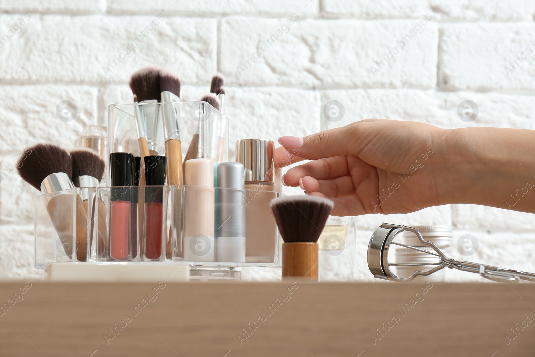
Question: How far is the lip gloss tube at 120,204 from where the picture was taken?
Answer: Relative to the camera, the lip gloss tube at 120,204 sits at a depth of 563 millimeters.

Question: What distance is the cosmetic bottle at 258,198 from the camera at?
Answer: The cosmetic bottle at 258,198 appears at a camera distance of 583 millimeters.

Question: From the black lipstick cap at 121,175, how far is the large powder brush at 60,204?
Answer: distance from the black lipstick cap at 121,175 to the large powder brush at 60,204 is roughly 63 millimeters

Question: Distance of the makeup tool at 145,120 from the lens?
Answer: The scene depth at the makeup tool at 145,120 is 615 millimeters.

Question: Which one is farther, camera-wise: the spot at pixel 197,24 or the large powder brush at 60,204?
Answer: From the camera's viewpoint, the farther of the spot at pixel 197,24 and the large powder brush at 60,204 is the spot at pixel 197,24.

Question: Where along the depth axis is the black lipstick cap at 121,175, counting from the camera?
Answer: The z-distance from the camera to the black lipstick cap at 121,175 is 571 millimeters.

